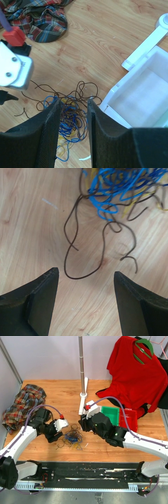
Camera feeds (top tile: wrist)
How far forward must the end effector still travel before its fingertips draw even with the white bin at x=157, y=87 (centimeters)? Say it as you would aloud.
fourteen centimetres
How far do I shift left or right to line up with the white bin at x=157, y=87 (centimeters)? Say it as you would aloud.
right: nineteen centimetres
